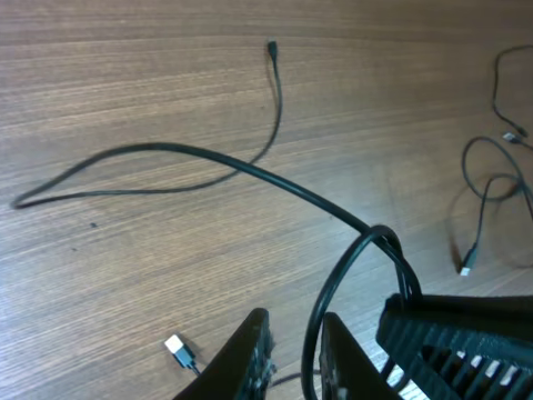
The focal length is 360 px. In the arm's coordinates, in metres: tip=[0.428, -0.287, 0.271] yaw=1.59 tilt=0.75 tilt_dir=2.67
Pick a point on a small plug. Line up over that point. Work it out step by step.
Small plug: pixel (183, 356)
Spot straight below the gripper: (182, 283)
Gap right in the image ≈ 0.006 m
Gap up in the image ≈ -0.067 m
Image right, in the arm's axes = (cos(yaw), sin(yaw)) = (cos(1.59), sin(1.59)) = (-0.019, 1.000)
Image up, in the arm's axes = (-sin(yaw), cos(yaw)) = (-1.000, -0.019)
Move = gap right × image right + gap up × image up = 0.006 × (-0.019, 1.000) + (-0.067) × (-1.000, -0.019) = (0.067, 0.007) m
New position = tip + move = (0.428, -0.287) + (0.067, 0.007) = (0.495, -0.280) m
Distance to move = √(0.067² + 0.007²) = 0.067 m
Lined up before the move (within 0.02 m)? 0.067 ≥ 0.02, so no
